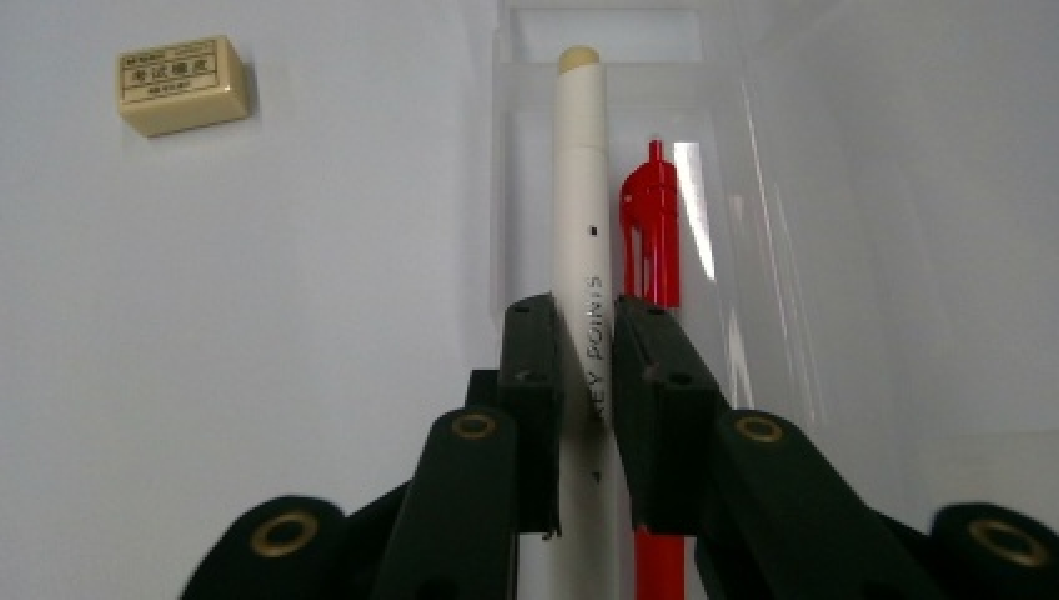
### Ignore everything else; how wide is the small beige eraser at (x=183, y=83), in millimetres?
24

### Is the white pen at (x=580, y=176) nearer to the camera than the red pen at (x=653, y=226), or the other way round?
white pen

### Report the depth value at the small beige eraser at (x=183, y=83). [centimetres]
15.9

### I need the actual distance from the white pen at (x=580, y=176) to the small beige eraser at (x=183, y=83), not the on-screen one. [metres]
0.134

